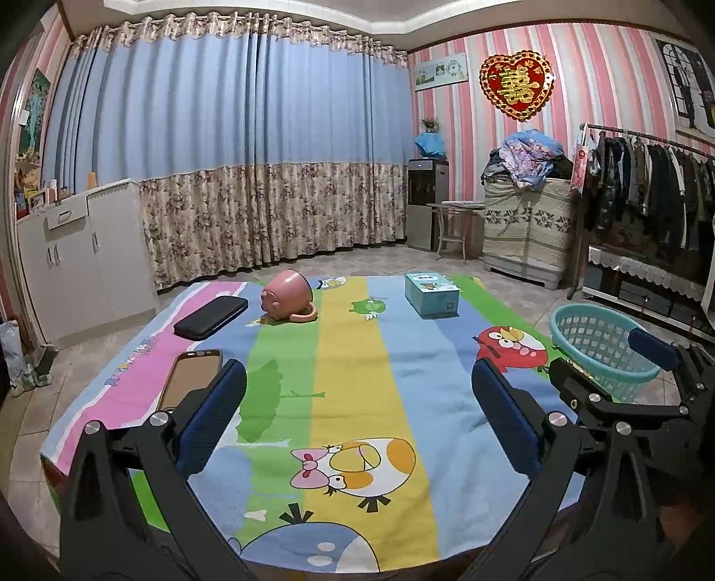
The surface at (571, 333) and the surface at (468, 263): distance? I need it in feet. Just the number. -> 7.2
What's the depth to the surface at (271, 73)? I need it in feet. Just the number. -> 6.3
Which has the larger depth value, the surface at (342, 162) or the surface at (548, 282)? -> surface at (342, 162)
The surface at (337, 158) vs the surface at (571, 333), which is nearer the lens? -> surface at (571, 333)
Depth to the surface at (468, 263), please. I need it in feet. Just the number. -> 8.3
